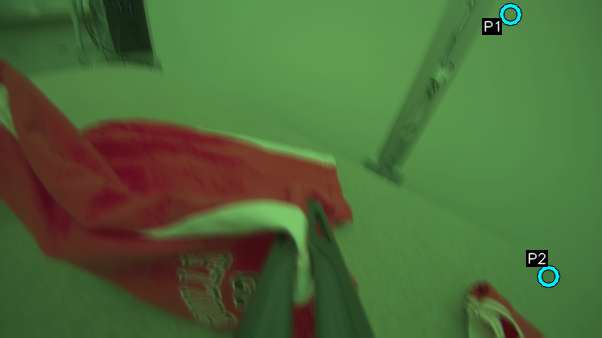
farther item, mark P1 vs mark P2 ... mark P1
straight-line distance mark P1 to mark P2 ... 15.8 inches
